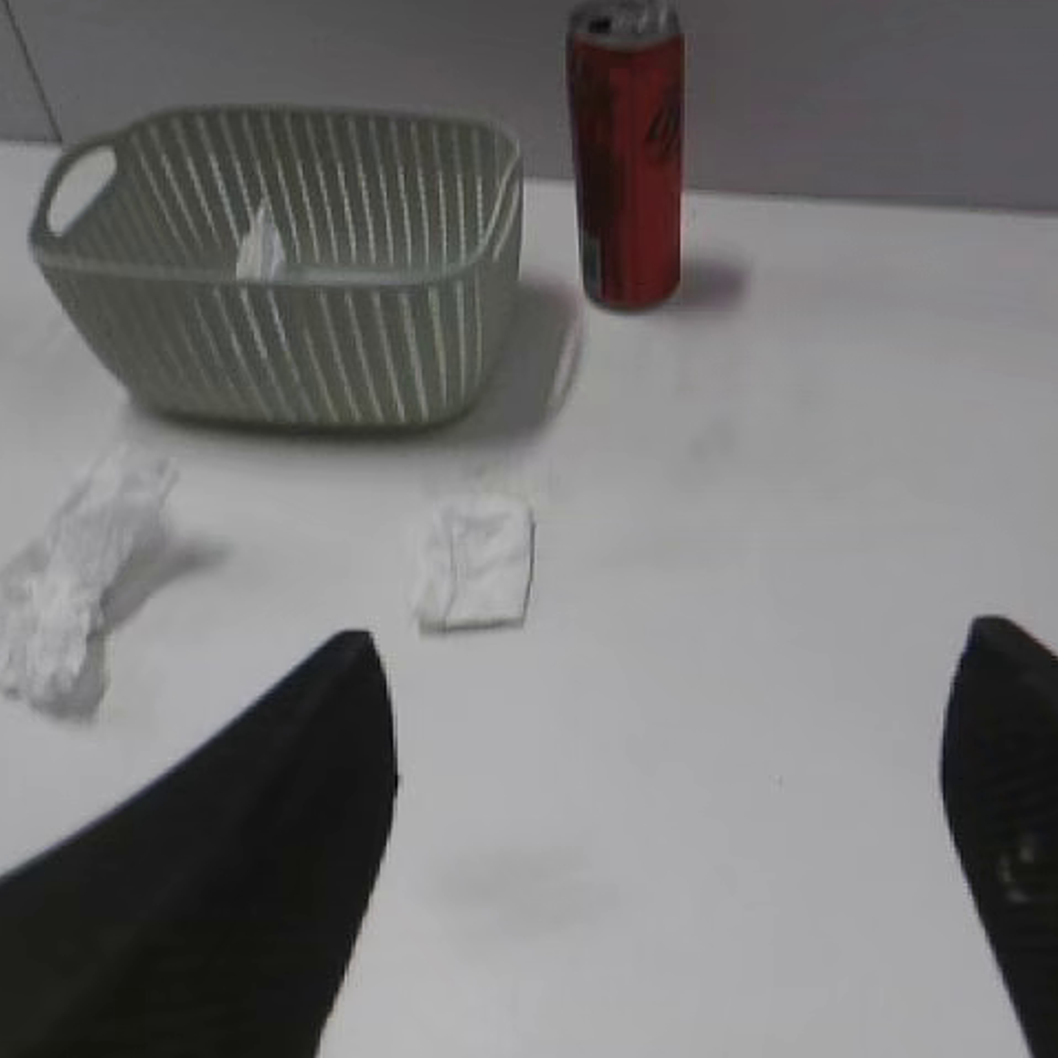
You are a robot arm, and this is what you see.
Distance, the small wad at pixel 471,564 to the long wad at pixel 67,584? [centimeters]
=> roughly 15.6 cm
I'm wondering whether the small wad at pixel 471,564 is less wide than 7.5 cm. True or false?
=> true
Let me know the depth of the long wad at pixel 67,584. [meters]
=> roughly 0.431 m
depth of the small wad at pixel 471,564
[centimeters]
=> roughly 45.9 cm
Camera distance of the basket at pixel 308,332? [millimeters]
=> roughly 465 mm
